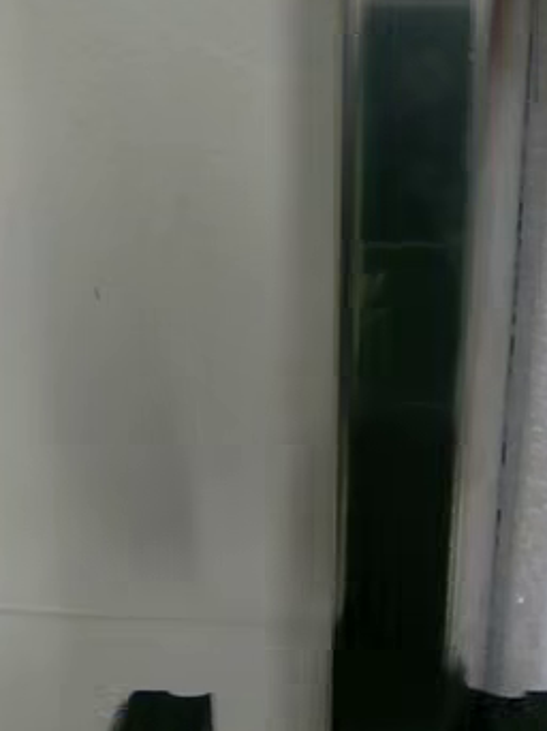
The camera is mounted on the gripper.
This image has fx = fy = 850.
<question>How far from the spot at pixel column 67, row 204 is the light table at column 69, row 52? (Unit: cm) Leave out the unit.</question>
<answer>1.8</answer>
<question>farther from camera: the spot at pixel column 133, row 629 or the spot at pixel column 530, row 122?</question>
<answer>spot at pixel column 133, row 629</answer>
<question>How far is the spot at pixel column 509, row 629 from where the picture was taken? (Unit: cm) Leave out the unit.</question>
<answer>11.1</answer>
<question>Is the gap between the camera and the light table at column 69, row 52 smaller than 20 centimetres?</question>
<answer>Yes.</answer>
<question>What depth would a depth sensor at the camera report for the spot at pixel column 67, row 204? (Unit: cm) Leave out the unit.</question>
<answer>10.6</answer>
<question>Less than 20 centimetres from the camera: is that where the spot at pixel column 39, row 298 is?</question>
<answer>Yes.</answer>
